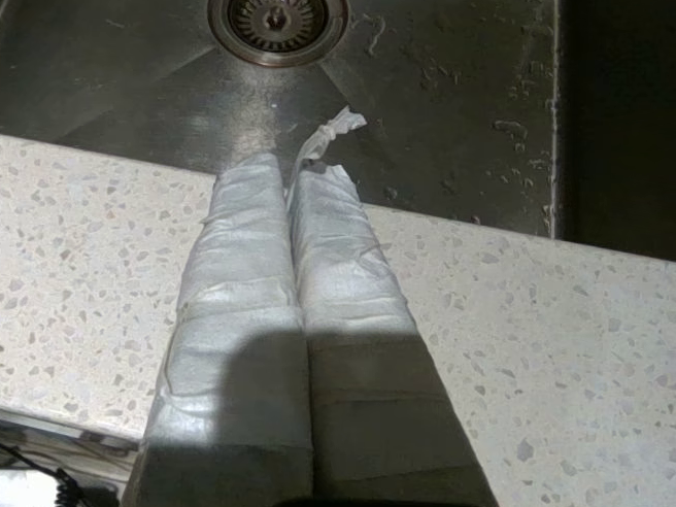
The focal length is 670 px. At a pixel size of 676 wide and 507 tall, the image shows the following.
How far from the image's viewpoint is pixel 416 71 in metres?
0.539

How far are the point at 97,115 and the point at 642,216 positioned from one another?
1.243ft

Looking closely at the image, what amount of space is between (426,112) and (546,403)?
34.3cm

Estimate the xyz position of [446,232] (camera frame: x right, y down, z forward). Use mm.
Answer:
(36, -8, 239)

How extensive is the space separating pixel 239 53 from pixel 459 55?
17.6 cm

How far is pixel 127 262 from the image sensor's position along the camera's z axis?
0.220 m

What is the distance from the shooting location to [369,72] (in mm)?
535

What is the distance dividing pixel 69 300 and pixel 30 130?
13.02 inches

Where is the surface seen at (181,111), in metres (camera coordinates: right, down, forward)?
(-0.123, -0.111, 0.505)

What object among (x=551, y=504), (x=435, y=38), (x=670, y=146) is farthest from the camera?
(x=435, y=38)

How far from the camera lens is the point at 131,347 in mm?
211

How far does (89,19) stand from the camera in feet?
1.721

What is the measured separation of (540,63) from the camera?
1.807ft

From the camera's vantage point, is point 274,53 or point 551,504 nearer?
point 551,504

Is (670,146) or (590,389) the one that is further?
(670,146)

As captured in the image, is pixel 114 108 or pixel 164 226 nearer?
pixel 164 226

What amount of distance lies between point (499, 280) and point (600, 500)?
70 mm

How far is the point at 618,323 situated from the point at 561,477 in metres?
0.055

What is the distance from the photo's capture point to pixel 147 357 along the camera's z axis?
21.1 centimetres

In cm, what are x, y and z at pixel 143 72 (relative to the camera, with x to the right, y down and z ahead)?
(-15.7, -14.7, 51.3)

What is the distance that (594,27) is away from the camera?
0.514m

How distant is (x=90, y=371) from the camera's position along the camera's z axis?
0.676ft

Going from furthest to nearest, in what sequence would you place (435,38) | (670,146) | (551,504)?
(435,38)
(670,146)
(551,504)
